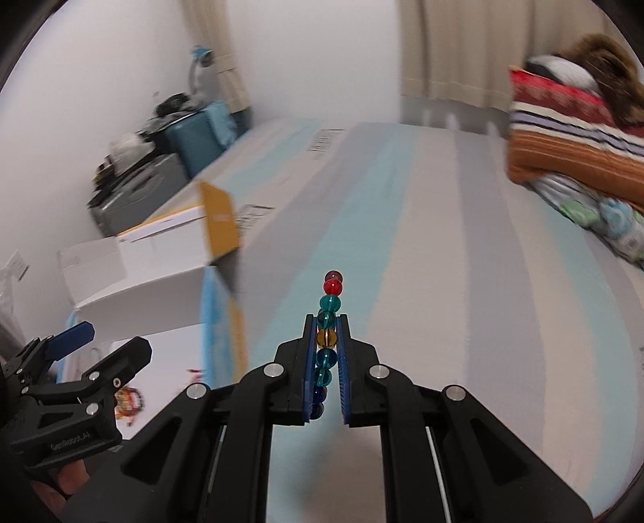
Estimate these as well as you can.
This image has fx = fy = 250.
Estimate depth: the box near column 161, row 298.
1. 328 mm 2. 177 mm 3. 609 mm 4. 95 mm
1.
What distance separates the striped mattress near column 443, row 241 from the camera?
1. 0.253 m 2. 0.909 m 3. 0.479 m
3.
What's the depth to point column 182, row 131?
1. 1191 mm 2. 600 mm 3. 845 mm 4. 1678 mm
3.
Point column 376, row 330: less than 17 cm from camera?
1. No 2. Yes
1.
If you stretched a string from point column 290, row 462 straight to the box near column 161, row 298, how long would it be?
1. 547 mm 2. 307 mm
2.
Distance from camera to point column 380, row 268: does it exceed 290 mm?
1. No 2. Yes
2.
